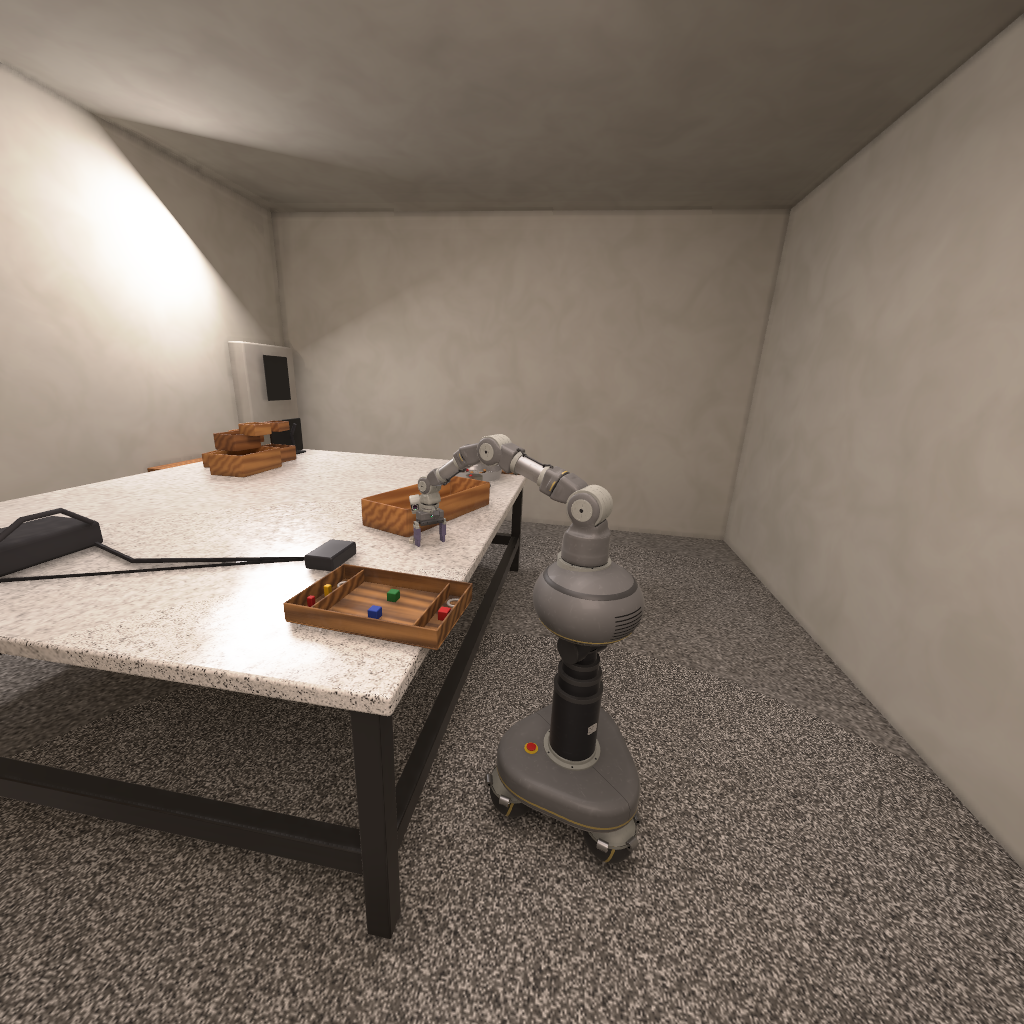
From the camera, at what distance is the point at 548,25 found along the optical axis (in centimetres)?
185.4

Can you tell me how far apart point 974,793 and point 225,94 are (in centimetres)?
486.7

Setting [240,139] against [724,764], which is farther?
[240,139]

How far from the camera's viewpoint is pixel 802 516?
116.63 inches

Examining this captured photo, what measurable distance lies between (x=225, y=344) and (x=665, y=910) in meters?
4.767

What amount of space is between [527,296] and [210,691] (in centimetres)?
387.7

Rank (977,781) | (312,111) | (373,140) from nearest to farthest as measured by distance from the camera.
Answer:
(977,781), (312,111), (373,140)

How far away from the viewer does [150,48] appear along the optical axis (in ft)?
6.897

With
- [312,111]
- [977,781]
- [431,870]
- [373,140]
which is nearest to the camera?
[431,870]

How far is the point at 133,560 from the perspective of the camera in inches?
53.92

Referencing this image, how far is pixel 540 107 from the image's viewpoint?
2.409 metres

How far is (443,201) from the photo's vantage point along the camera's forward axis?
3754 mm

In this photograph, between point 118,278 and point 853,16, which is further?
point 118,278

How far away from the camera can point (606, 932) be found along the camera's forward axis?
120.4 cm

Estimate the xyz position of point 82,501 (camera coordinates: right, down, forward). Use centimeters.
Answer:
(-197.6, -4.8, 196.9)

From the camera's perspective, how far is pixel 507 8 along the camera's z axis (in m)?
1.779

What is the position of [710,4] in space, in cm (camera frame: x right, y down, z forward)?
(79.6, -203.5, 171.5)

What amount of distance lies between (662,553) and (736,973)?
308.8cm

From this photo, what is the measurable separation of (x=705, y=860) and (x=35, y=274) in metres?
4.351

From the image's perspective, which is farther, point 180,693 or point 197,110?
point 197,110

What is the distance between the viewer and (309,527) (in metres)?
1.779

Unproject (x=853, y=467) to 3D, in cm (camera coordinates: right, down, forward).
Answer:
(196.9, -25.7, 246.7)

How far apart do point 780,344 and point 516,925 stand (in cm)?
409.6
